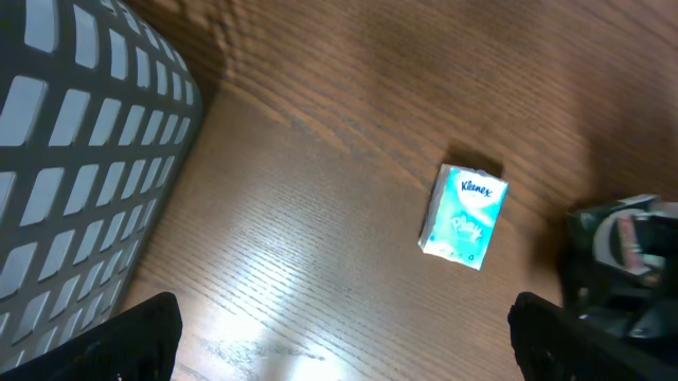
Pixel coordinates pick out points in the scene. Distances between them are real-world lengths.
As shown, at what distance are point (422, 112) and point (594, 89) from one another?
0.147 metres

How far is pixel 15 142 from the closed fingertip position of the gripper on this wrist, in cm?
12.6

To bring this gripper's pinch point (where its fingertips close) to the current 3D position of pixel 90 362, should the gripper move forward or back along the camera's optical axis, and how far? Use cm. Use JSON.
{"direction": "back", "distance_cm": 2.8}

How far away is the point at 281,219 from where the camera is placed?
0.313 metres

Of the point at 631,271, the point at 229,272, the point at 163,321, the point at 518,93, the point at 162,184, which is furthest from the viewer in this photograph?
the point at 229,272

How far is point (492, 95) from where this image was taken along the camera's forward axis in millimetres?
295

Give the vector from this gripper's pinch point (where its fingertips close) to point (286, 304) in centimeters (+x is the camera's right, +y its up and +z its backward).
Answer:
(-5.1, -7.2, -22.5)

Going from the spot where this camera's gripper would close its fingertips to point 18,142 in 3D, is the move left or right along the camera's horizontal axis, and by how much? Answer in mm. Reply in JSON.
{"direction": "left", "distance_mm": 113}

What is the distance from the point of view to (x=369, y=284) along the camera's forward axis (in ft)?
1.034

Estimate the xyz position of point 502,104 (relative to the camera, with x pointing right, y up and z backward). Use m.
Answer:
(0.138, 0.075, -0.295)

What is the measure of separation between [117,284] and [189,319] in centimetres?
7.9

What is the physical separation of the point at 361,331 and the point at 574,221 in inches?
8.17

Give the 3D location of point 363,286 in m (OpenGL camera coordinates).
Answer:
(0.020, -0.087, -0.316)

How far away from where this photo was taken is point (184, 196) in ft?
1.034

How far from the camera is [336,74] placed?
0.982ft

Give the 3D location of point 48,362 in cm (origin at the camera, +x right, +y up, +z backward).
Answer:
(-5.4, -3.1, -6.2)

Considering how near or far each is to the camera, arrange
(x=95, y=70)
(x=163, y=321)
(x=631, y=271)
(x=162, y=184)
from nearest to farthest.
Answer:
(x=163, y=321)
(x=95, y=70)
(x=631, y=271)
(x=162, y=184)

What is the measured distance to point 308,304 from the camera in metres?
0.319

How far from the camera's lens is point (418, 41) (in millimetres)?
294

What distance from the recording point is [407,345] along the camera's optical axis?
31.9 cm

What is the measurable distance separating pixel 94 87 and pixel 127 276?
0.209 m

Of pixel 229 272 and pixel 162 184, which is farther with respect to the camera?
pixel 229 272

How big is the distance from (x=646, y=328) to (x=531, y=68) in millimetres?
208

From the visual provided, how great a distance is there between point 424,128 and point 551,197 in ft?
0.418

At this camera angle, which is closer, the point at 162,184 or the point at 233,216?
the point at 162,184

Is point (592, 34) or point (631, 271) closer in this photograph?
point (631, 271)

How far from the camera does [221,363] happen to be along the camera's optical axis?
32.9cm
